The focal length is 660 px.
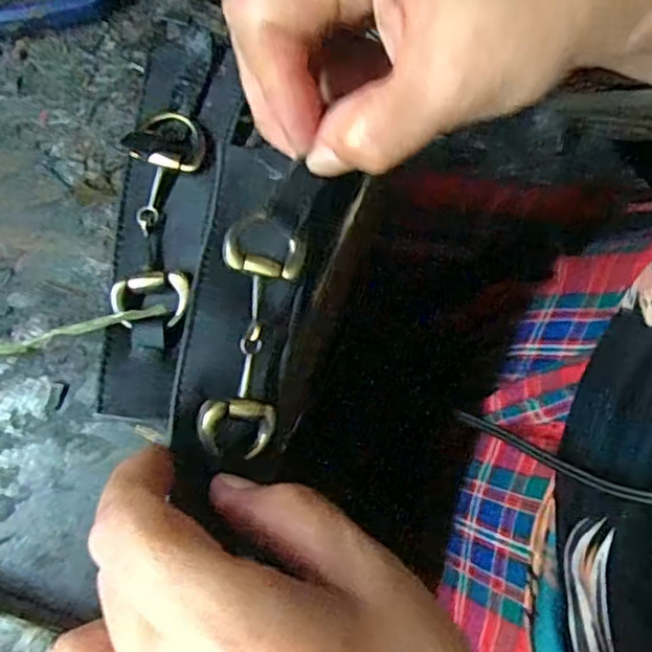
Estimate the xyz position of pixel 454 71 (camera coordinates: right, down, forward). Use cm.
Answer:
(3.4, -6.7, 17.6)

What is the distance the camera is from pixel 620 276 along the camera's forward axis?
1.012ft

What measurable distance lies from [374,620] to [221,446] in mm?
73

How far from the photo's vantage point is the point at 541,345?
0.315 m

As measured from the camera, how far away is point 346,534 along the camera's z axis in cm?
17.2

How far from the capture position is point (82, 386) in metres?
0.220

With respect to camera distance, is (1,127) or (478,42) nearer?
(478,42)

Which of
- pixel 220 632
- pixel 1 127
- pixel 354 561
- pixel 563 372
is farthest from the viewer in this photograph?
pixel 563 372

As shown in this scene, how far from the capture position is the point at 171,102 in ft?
0.759

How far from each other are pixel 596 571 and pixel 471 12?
0.599ft

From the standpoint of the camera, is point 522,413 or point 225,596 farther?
point 522,413

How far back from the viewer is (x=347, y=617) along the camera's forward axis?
14.5 cm

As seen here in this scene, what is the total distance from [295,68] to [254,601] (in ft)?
0.446

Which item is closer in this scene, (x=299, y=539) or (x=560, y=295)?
(x=299, y=539)

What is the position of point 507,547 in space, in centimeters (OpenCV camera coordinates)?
(8.1, 9.9, 29.0)

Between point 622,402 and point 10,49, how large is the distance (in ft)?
0.849

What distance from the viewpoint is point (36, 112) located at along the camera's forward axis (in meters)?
0.241

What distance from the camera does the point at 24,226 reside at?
233mm

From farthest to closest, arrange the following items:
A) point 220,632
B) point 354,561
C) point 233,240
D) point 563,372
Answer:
point 563,372
point 233,240
point 354,561
point 220,632

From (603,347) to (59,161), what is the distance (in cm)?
22.0

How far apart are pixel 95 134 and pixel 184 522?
0.148m

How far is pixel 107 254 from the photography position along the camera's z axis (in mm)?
228

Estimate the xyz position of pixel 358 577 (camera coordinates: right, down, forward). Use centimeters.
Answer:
(0.8, 6.2, 16.0)
